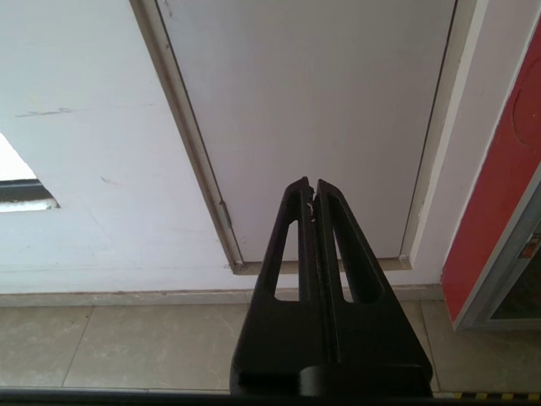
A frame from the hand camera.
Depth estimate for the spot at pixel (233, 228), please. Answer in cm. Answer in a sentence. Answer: The distance from the camera to the spot at pixel (233, 228) is 106.7 centimeters.
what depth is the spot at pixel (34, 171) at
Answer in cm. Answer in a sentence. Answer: The distance from the camera to the spot at pixel (34, 171) is 90.0 centimeters.
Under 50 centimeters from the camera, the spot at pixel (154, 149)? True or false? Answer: False.
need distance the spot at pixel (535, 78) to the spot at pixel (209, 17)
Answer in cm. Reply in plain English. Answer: Straight-line distance, the spot at pixel (535, 78) to the spot at pixel (209, 17): 55.8 centimeters.
